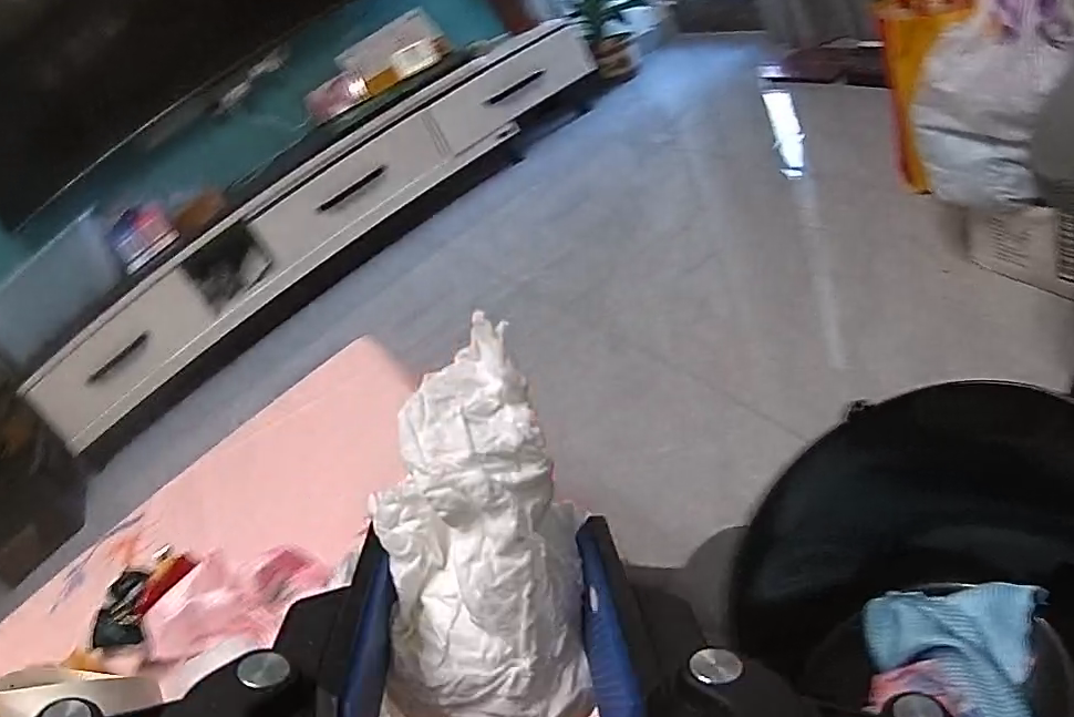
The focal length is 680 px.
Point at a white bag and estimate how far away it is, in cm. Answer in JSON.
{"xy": [488, 675], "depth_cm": 9.8}
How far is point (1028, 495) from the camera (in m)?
0.301
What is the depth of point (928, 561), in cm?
36.9
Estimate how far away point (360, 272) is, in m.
2.033
